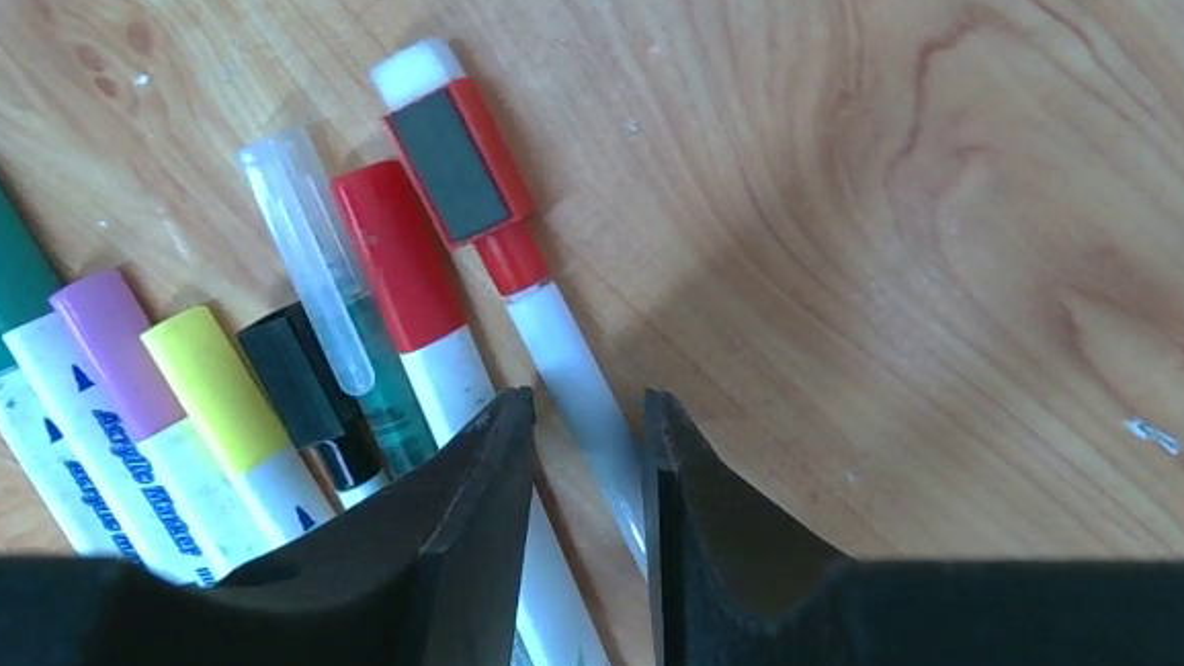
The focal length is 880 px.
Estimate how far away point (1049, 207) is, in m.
0.132
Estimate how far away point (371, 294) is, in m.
0.148
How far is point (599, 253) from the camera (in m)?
0.146
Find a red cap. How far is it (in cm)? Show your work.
Location: (402, 251)
Endpoints: (365, 167), (438, 339)
Size in the image = √((438 − 365)² + (339 − 167)²) = 187 px
Real size ≈ 3.0 cm
Depth = focal length × real size / size in the image = 880 × 3.0 / 187 = 14.1 cm
